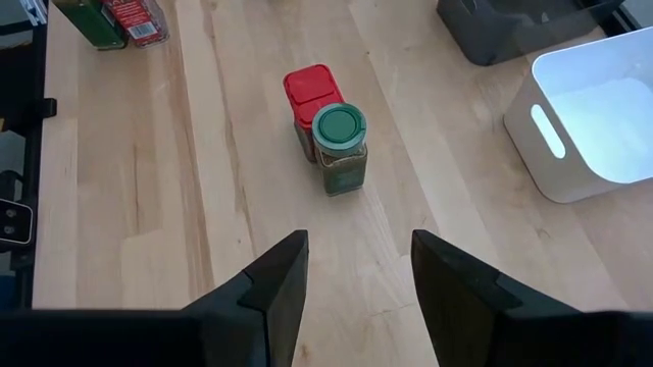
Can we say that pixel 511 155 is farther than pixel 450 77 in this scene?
No

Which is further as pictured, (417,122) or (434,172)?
(417,122)

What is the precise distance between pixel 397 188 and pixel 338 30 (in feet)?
0.776

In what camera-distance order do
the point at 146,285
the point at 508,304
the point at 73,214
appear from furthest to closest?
the point at 73,214 > the point at 146,285 > the point at 508,304

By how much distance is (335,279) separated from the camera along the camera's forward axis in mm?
328

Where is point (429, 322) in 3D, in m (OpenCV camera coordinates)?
(0.028, 0.038, 0.090)

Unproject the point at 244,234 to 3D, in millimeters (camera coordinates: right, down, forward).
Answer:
(-89, 53, 348)

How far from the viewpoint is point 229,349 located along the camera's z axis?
4.4 cm

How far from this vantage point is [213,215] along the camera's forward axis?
0.357 m

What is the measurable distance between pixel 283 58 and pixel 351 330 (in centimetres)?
33.6

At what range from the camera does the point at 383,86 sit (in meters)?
0.408

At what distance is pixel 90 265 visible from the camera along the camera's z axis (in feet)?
1.126

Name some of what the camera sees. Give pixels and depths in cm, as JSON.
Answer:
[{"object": "green-lidded jar", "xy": [339, 133], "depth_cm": 26.7}, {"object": "red tin", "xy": [309, 94], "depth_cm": 31.1}]

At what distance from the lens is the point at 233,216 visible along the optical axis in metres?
0.356

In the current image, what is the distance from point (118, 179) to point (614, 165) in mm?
554

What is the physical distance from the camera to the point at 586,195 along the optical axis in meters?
0.317

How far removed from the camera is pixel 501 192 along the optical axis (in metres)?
0.353

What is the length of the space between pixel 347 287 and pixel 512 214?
0.189 meters
